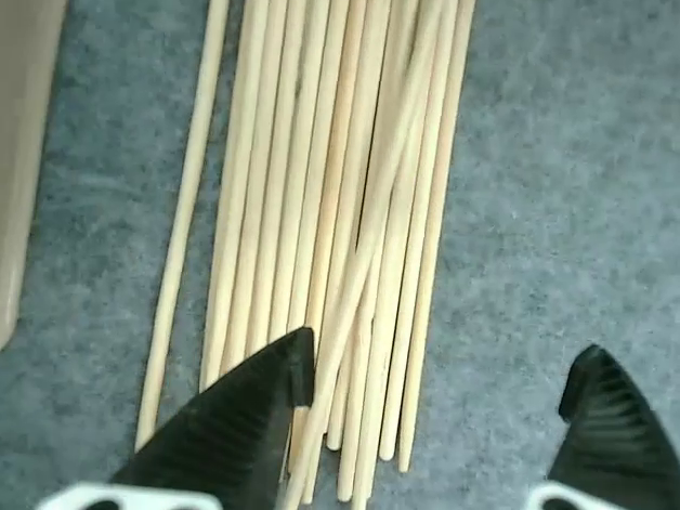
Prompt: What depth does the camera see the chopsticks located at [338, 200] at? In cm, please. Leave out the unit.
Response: 17.7

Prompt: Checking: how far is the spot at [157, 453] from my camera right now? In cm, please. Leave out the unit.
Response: 8.5

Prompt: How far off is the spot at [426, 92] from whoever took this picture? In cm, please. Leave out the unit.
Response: 17.5

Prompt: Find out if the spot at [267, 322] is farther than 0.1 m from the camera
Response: yep

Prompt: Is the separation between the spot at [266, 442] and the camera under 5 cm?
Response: nope

